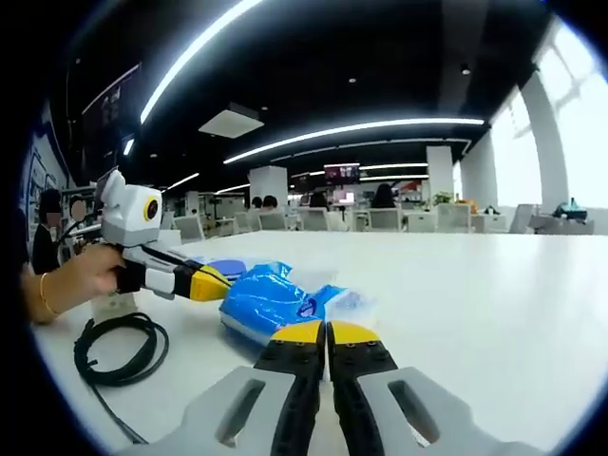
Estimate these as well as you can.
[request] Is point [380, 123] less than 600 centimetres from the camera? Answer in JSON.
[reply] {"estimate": true}
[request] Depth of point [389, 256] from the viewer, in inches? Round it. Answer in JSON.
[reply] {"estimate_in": 18}
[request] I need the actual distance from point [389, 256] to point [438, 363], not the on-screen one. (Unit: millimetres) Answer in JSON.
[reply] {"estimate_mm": 355}
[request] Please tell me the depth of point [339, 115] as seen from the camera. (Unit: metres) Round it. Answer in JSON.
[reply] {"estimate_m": 3.55}
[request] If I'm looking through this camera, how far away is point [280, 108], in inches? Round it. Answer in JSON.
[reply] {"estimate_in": 124}
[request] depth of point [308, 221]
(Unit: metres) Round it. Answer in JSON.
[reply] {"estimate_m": 2.73}
